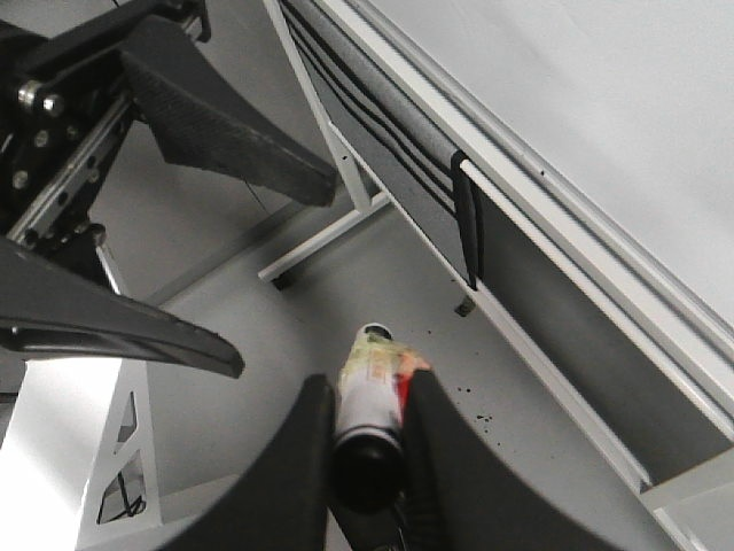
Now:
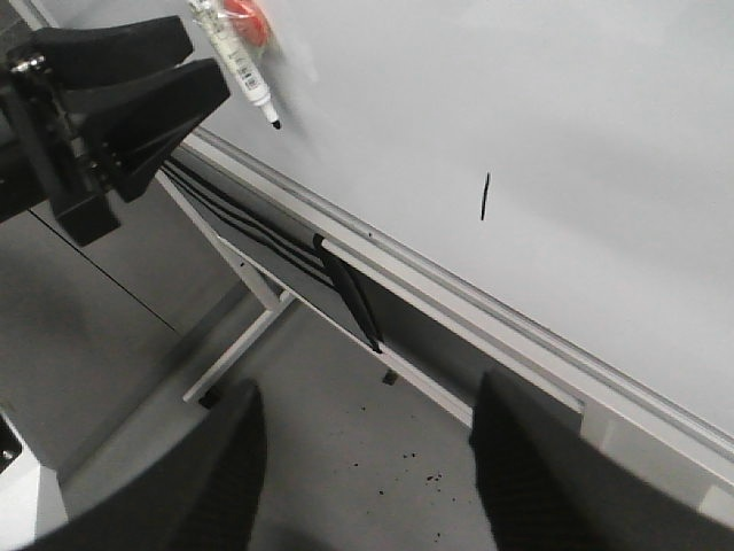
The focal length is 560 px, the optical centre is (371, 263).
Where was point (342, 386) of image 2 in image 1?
[413, 303]
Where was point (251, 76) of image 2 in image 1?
out of view
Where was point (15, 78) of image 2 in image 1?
moved
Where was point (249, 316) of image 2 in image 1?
[338, 210]
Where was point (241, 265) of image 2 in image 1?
[343, 158]
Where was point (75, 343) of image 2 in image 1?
[171, 195]
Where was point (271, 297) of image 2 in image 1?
[362, 195]
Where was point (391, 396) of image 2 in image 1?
[460, 328]
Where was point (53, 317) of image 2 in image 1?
[156, 165]
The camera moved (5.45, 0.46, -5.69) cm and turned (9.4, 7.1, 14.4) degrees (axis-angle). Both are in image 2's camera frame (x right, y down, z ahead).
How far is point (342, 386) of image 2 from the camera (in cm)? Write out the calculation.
In image 1: (413, 303)
Lens distortion: small
Corrected for the turn = (413, 303) rotated by (-9.4, -7.1, -14.4) degrees = (365, 393)
Parallax in x = 365 - 342 = 23 px
Pixels from centre = 365 - 371 = -6 px
Depth = (focal length × move right - pixels from centre × move ahead) / parallax = (560 × 5.45 - (-6) × (-5.69)) / 23 = (3052 - 34.14) / 23 = 3017.86 / 23 = 131.2 cm
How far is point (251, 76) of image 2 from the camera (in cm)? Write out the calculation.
In image 1: out of view, so can't triangulate
Estimated depth ≈ 32.1 cm
